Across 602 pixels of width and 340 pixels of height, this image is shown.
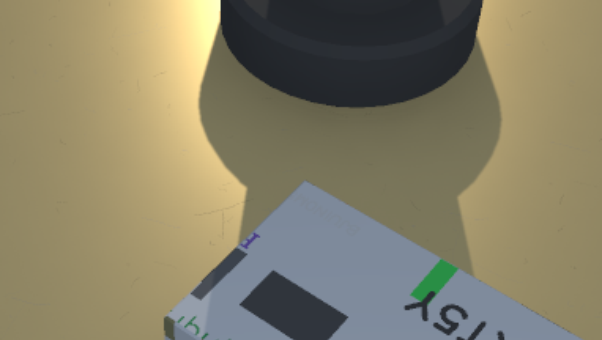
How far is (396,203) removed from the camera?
499 millimetres

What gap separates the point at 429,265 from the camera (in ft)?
1.274

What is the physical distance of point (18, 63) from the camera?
543mm

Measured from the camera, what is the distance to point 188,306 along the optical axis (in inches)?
14.66

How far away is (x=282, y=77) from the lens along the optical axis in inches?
20.78

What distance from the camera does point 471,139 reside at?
0.526m

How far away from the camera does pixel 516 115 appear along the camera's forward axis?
1.761 feet
